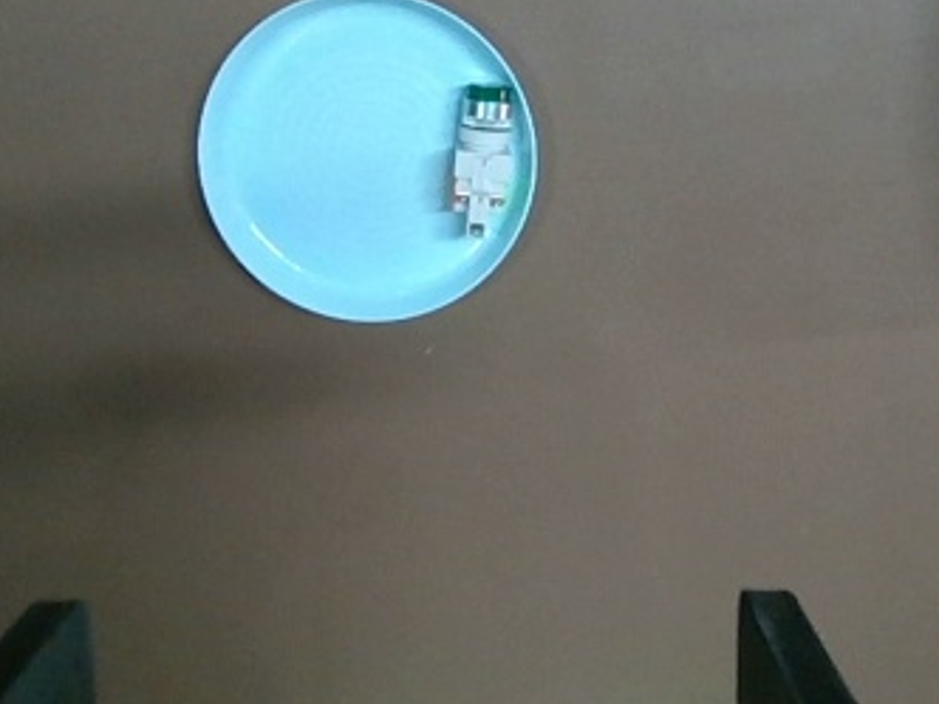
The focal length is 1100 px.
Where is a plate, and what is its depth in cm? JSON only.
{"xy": [332, 108], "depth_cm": 60.7}
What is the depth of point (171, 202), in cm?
62.1
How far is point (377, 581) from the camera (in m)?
0.68
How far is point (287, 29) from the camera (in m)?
0.59
